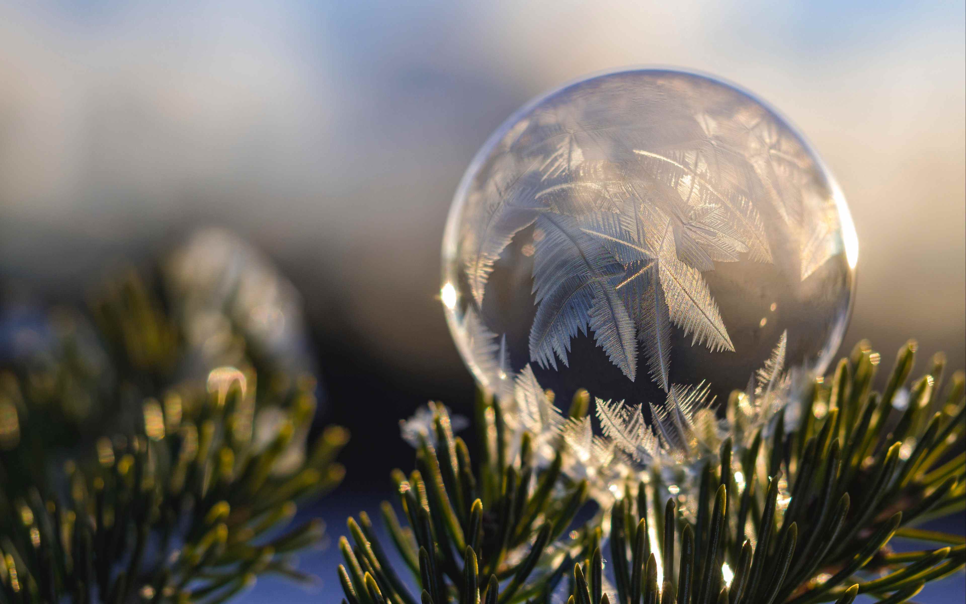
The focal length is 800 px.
<question>Before I do anything, I need to know how wide the transparent sphere at (646, 243) is. Round it.</question>
<answer>2 in</answer>
<question>Work out how far the transparent sphere at (646, 243) is from the camera's viewpoint. Round it.</question>
<answer>4 in</answer>
